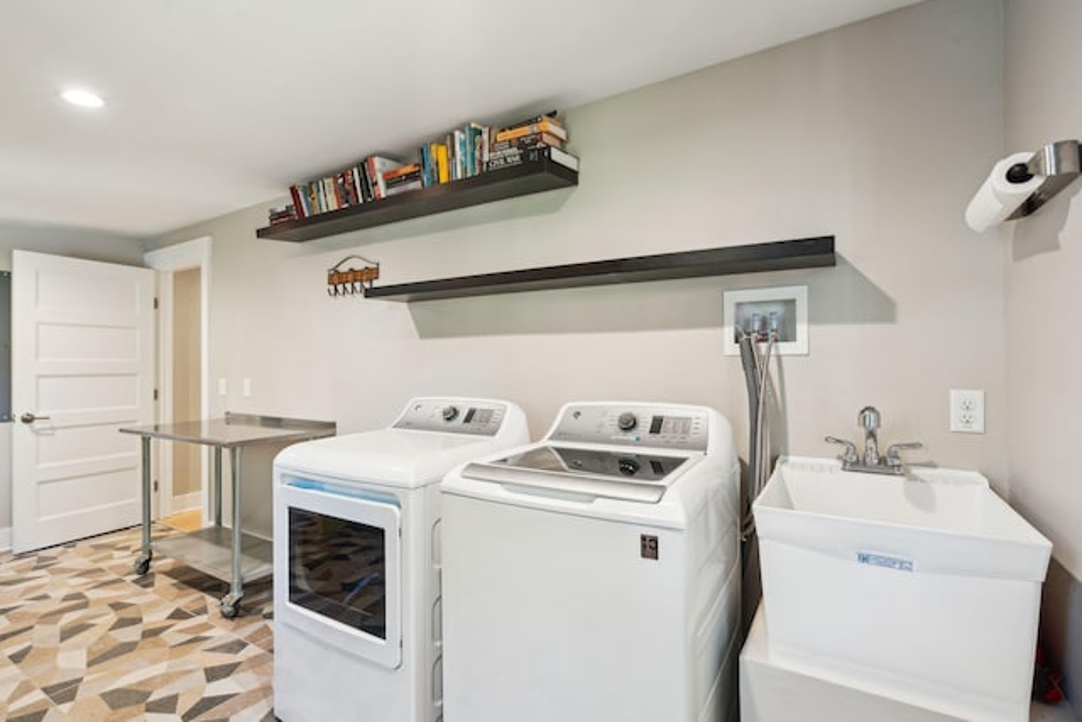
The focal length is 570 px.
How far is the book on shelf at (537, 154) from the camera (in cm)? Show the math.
Opposite edges: (489, 157), (579, 159)
True size ≈ 34.2 cm
Apparent size = √((579 − 489)² + (159 − 157)²) = 90 px
Distance = focal length × true size ÷ apparent size = 570 × 34.2 ÷ 90 = 216.6 cm
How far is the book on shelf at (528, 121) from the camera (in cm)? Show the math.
Opposite edges: (499, 129), (565, 125)
True size ≈ 26.0 cm
Apparent size = √((565 − 499)² + (129 − 125)²) = 66 px
Distance = focal length × true size ÷ apparent size = 570 × 26.0 ÷ 66 = 224.5 cm
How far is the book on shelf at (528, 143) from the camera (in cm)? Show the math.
Opposite edges: (493, 145), (564, 142)
True size ≈ 27.2 cm
Apparent size = √((564 − 493)² + (145 − 142)²) = 71 px
Distance = focal length × true size ÷ apparent size = 570 × 27.2 ÷ 71 = 218.4 cm
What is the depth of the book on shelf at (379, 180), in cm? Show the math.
Opposite edges: (378, 155), (378, 199)
True size ≈ 20.7 cm
Apparent size = 199 − 155 = 44 px
Distance = focal length × true size ÷ apparent size = 570 × 20.7 ÷ 44 = 268.2 cm
